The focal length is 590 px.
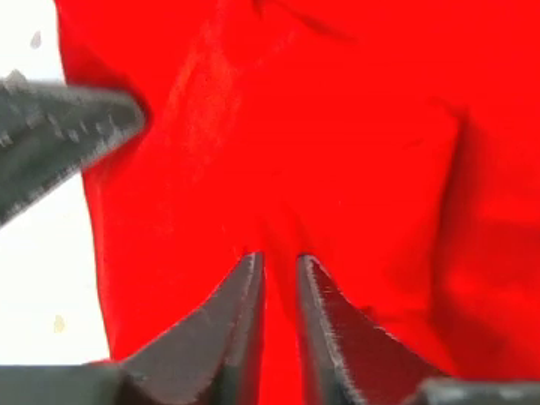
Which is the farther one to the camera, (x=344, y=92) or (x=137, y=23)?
(x=137, y=23)

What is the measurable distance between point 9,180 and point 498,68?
0.167m

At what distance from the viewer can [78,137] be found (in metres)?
0.220

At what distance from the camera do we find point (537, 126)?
0.521 ft

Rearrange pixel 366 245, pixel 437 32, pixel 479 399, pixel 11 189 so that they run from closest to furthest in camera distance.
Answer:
pixel 479 399, pixel 437 32, pixel 366 245, pixel 11 189

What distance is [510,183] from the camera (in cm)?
16.4

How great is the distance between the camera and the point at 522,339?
0.177 metres

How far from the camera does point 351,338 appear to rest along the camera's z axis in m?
0.091

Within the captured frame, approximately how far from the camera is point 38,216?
1.031 feet

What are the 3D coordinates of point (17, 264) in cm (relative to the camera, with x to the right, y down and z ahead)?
(-14.4, 3.5, 33.8)

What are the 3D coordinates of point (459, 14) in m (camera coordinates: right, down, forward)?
(0.053, -0.053, 0.164)

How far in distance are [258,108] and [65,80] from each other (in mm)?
102

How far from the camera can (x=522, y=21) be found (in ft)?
0.513

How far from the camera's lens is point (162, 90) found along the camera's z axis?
22.5cm

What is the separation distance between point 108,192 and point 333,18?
128 mm

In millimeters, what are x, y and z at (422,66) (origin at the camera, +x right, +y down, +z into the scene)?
(45, -41, 175)

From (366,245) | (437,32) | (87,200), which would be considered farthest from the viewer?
(87,200)

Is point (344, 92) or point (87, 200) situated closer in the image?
point (344, 92)

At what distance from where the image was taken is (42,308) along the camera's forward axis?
0.334 meters

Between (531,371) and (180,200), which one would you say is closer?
(531,371)

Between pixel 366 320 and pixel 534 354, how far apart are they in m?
0.102

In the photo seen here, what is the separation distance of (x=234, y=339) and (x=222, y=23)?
0.136m
